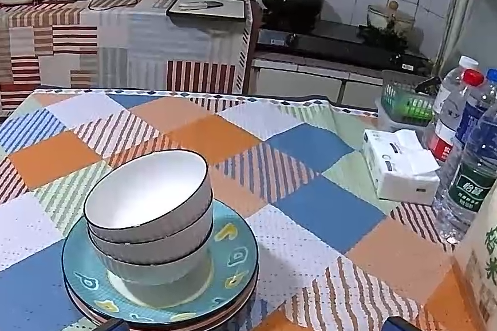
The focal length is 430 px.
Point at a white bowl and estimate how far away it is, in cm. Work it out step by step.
Pixel: (154, 195)
Endpoints: (86, 219), (209, 178)
Apparent span = √((209 − 86)² + (219 − 178)²) = 130 px
True span ≈ 11.4 cm
Depth = focal length × true span ÷ apparent span = 430 × 11.4 ÷ 130 = 37.7 cm
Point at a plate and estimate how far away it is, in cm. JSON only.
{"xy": [192, 299], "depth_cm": 41.2}
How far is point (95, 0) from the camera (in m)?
1.447
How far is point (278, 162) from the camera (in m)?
0.671
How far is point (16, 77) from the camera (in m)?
1.440
